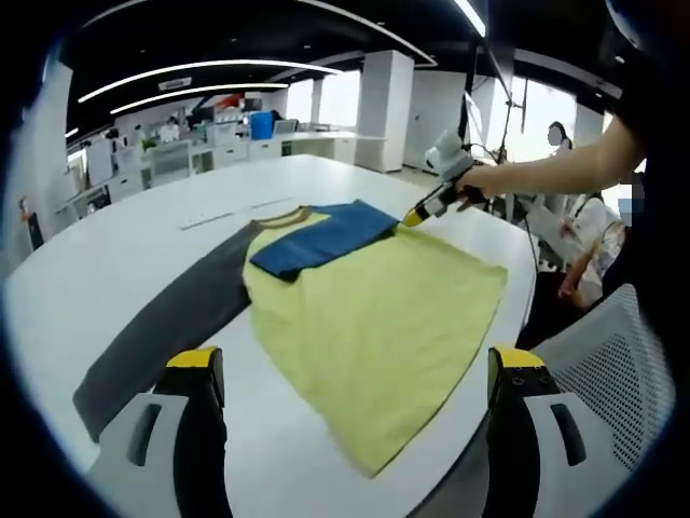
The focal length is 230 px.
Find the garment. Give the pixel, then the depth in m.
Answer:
(372,324), 0.245 m

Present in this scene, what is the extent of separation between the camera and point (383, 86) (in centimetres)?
360.3

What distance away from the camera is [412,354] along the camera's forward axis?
0.214m

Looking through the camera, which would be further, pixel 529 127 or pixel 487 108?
pixel 487 108

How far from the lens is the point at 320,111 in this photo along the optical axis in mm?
5376

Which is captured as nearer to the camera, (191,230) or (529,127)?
(191,230)

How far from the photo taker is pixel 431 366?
20.2 centimetres

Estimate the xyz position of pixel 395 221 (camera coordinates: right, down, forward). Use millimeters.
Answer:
(77, -62, 435)

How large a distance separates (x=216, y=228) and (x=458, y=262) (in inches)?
18.43

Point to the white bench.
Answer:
(129, 248)

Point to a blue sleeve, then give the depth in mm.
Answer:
(318, 240), 378 mm

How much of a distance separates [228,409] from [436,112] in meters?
5.527

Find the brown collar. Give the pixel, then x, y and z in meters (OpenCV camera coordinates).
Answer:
(283,217), at (-0.151, -0.076, 0.458)

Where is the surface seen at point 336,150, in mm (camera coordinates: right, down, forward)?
(-254, -1435, 2954)

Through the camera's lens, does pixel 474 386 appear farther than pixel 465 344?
No

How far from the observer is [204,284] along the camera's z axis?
0.265 m

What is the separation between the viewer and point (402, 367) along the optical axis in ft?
0.657

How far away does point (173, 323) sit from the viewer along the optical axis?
0.657 ft

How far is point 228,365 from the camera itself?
7.02 inches

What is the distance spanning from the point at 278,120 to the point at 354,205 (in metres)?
4.021

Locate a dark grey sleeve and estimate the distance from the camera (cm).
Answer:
(173,324), 20.0 cm

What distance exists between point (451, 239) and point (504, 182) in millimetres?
166
